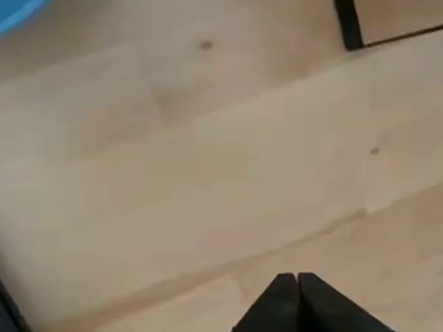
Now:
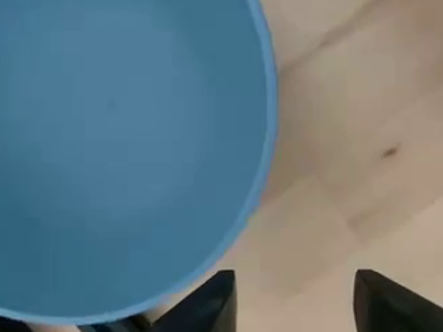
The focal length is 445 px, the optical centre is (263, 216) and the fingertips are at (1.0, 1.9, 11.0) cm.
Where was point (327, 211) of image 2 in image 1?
[138, 82]
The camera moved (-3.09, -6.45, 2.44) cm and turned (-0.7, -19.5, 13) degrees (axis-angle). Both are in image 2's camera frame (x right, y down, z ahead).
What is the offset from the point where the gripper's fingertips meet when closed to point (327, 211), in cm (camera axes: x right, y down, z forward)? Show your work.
In image 1: (138, 82)
Lens distortion: small
Corrected for the turn = (138, 82) rotated by (0.7, 19.5, -13) degrees = (265, 96)
Shift in y = 96 - 211 = -115 px
Pixels from centre = 96 - 216 = -120 px
Depth = (focal length × move down - pixels from centre × move ahead) / shift = (445 × (-6.45) - (-120) × 2.44) / (-115) = (-2870.25 - (-292.8)) / (-115) = -2577.45 / (-115) = 22.4 cm
Right of the camera = (x - centre x) × depth / focal length = (327 - 263) × 22.4 / 445 = 3.2 cm
Down from the camera = (y - centre y) × depth / focal length = (211 - 216) × 22.4 / 445 = -0.3 cm
From the fingertips = (right, down, depth) - fingertips = (3.2, -0.3, 22.4) - (1.0, 1.9, 11.0) = (2.2, -2.2, 11.4) cm
Is that point where the fingertips would close? no
